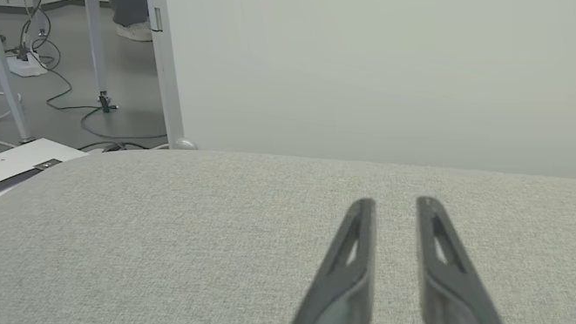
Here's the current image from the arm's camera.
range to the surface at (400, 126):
63.4 cm.
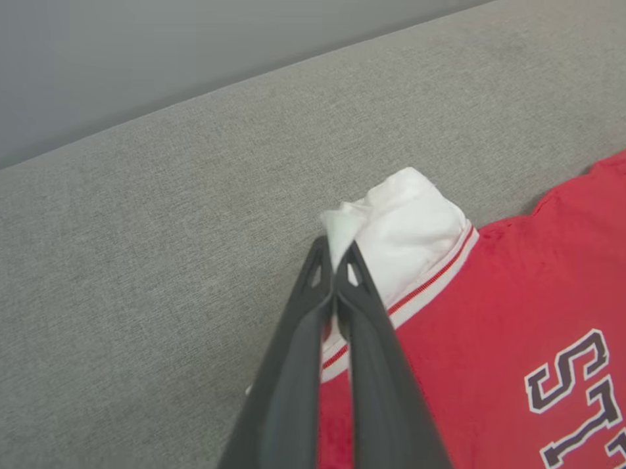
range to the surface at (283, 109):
23.8 cm.
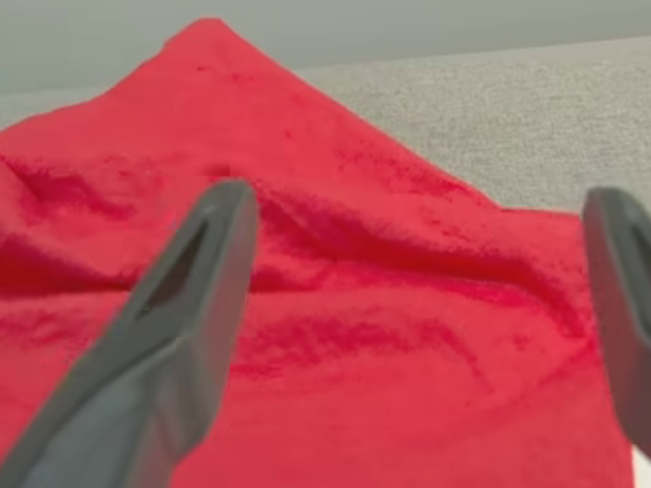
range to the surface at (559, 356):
22.6 cm.
